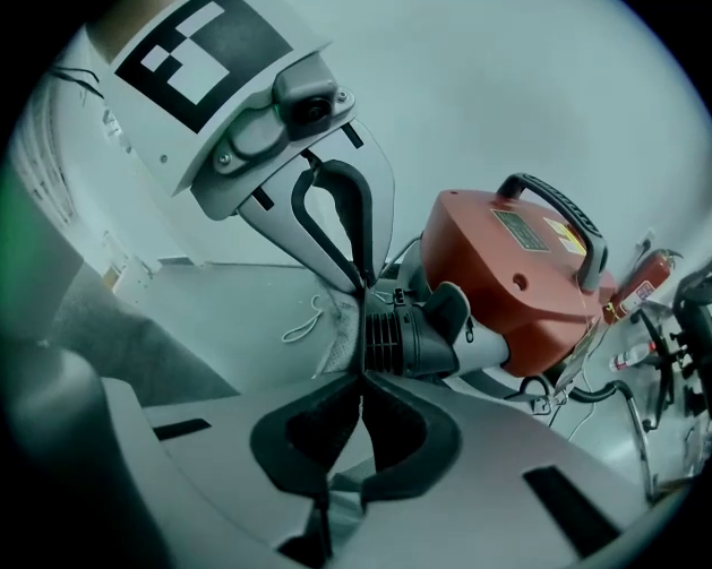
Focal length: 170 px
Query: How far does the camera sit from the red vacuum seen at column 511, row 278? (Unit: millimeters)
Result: Approximately 91 millimeters.
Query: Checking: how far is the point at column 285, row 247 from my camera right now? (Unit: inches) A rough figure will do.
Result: Somewhere near 4 inches.
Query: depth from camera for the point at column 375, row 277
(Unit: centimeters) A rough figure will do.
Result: Close to 14 centimeters.
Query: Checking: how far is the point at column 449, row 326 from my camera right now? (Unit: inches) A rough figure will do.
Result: The camera is 4 inches from the point at column 449, row 326.
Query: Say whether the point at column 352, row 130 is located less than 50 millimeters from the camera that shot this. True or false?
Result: false
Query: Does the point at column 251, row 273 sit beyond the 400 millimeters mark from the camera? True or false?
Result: true
